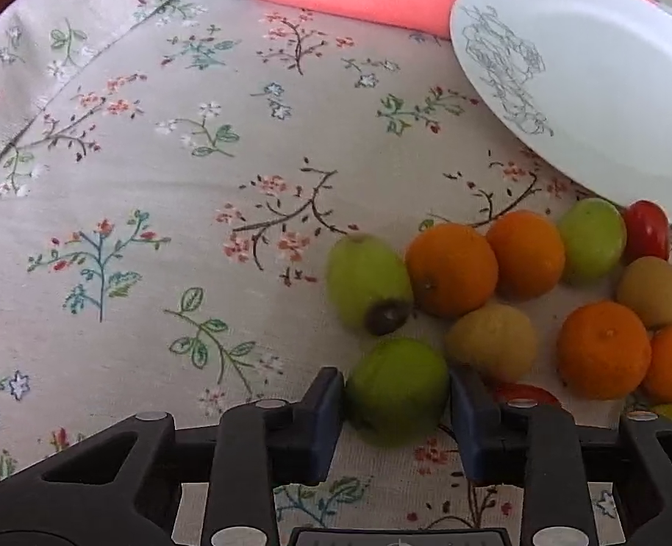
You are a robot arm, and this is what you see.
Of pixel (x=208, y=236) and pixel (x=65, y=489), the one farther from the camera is pixel (x=208, y=236).
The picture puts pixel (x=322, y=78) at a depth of 9.9 inches.
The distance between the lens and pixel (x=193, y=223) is 8.0 inches.
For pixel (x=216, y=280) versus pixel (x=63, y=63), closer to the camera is pixel (x=216, y=280).
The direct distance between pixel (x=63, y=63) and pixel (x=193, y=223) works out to 5.4 inches.
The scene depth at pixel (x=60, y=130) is 9.0 inches.
